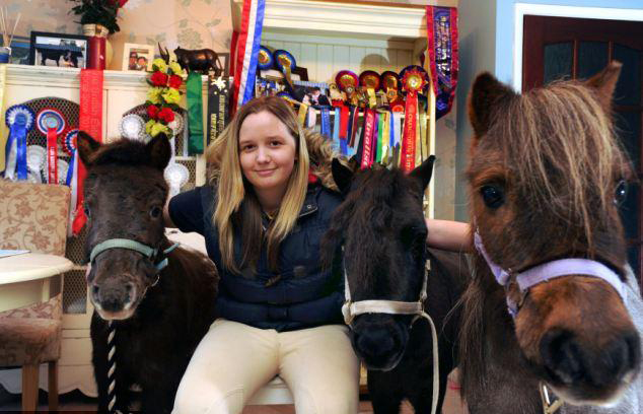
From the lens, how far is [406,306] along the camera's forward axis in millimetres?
1355

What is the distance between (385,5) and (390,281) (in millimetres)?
2861

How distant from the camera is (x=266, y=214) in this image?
1934mm

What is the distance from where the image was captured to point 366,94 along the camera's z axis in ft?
12.3

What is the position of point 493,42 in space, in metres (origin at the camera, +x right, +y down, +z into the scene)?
(1.27, -1.22, 3.56)

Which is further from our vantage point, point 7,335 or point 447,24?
point 447,24

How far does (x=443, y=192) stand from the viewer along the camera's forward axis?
4355 millimetres

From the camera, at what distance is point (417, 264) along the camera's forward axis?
4.81 feet

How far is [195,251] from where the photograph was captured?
2623 millimetres

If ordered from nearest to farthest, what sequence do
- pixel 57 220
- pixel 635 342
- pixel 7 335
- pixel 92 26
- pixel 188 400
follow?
pixel 635 342, pixel 188 400, pixel 7 335, pixel 57 220, pixel 92 26

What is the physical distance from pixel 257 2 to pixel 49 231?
2059mm

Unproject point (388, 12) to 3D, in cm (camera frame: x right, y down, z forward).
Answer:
(50, -145, 360)

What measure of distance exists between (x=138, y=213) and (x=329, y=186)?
73 cm

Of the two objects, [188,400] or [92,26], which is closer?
[188,400]

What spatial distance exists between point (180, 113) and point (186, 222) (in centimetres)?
164

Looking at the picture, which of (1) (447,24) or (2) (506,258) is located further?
(1) (447,24)

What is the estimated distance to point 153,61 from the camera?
3.45m

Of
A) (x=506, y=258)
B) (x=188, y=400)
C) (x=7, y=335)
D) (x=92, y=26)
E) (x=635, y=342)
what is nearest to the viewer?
(x=635, y=342)

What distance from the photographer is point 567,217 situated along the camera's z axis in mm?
893

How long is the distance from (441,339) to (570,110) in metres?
0.99

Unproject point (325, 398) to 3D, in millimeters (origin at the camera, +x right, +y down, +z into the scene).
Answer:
(11, 609, 1537)

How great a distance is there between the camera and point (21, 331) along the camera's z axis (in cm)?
256

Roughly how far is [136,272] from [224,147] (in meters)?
0.63
